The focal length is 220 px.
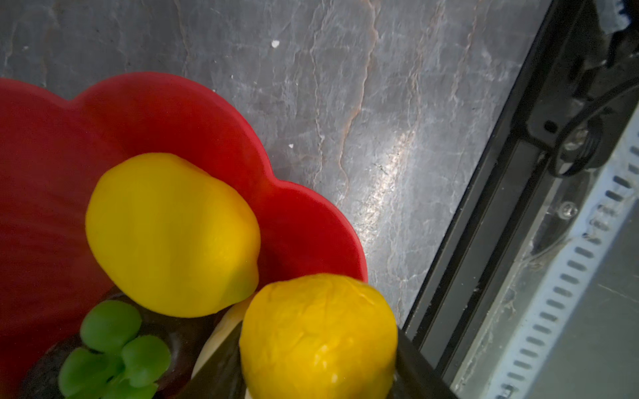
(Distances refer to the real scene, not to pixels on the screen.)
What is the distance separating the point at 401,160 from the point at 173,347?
169 mm

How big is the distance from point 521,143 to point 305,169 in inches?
6.10

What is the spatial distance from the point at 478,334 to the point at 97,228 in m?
0.255

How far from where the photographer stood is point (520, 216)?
167 mm

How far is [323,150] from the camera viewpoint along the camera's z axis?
0.494 ft

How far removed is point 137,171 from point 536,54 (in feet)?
0.800

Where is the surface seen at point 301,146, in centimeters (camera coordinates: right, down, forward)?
(-1.1, -3.5, 14.9)

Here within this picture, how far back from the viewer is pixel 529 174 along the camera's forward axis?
16.3 centimetres

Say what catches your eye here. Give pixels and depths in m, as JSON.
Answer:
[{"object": "table", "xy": [380, 103], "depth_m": 0.149}, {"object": "bowl", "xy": [165, 110], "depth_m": 0.102}, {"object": "dark fruit", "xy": [183, 341], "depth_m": 0.118}]

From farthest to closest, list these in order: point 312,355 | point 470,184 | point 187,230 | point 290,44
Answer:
1. point 470,184
2. point 290,44
3. point 187,230
4. point 312,355

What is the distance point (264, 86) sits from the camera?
0.142 m

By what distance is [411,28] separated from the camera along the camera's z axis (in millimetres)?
143

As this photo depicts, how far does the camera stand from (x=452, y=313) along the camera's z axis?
6.99 inches

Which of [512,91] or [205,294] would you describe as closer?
[205,294]

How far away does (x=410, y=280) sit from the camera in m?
0.171

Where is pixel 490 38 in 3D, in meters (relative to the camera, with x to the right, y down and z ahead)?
(0.114, -0.102, 0.147)

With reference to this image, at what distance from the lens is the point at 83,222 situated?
0.139 m

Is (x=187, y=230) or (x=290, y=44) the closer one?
(x=187, y=230)
